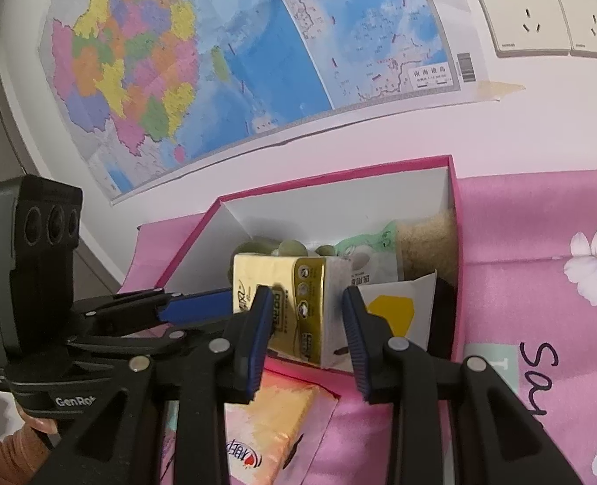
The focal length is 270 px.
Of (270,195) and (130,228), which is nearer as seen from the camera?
(270,195)

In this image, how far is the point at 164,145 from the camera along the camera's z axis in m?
0.401

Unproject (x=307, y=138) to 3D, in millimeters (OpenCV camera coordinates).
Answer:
(10, -119, 292)

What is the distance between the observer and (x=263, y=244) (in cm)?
29.5

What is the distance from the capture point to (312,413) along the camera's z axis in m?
0.155

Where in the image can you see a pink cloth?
(556, 224)

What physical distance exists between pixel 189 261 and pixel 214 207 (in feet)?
0.260

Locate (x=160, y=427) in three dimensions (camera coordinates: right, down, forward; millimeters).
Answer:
(-40, 54, 57)

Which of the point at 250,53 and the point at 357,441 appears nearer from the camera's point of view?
the point at 357,441

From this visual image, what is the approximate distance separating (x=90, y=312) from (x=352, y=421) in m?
0.200

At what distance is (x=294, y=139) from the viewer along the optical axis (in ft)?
0.981

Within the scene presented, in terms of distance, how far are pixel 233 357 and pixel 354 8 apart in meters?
0.268

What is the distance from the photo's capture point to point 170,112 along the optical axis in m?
0.340

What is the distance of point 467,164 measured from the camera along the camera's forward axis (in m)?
0.227

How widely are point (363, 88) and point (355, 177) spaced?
0.091 meters

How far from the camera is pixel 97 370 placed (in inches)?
2.90

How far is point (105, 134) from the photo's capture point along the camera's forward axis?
1.505 ft
